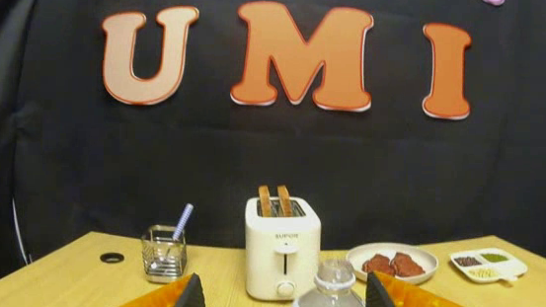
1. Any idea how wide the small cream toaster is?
roughly 0.117 m
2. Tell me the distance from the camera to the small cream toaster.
roughly 0.486 m
